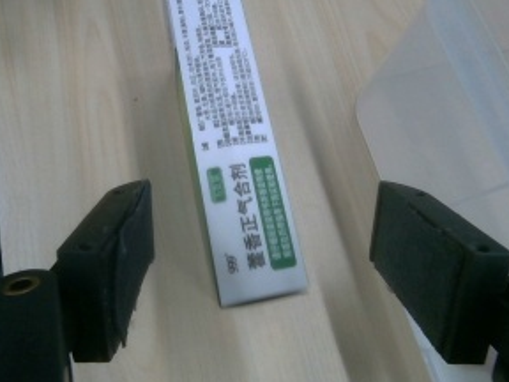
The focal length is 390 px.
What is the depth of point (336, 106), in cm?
24.0
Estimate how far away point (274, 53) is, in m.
0.25
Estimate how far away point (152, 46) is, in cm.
24.1
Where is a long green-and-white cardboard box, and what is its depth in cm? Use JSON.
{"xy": [234, 135], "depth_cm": 12.3}
